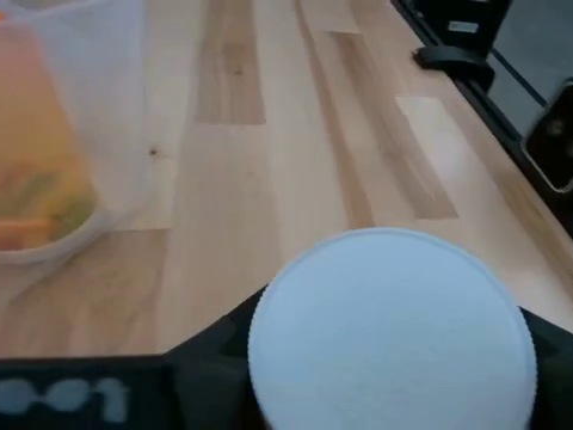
The distance from the fingertips to the white cap seen at (x=392, y=331) is 2in.
